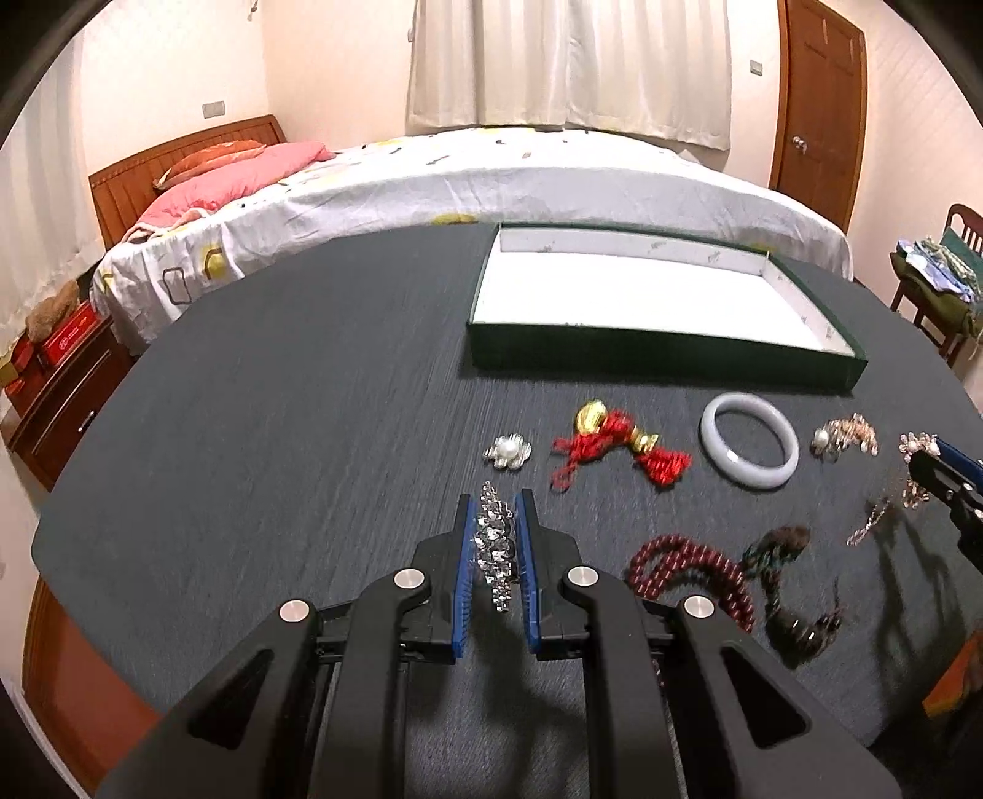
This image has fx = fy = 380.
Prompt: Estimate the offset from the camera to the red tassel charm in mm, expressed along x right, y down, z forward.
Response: [65, 7, 195]

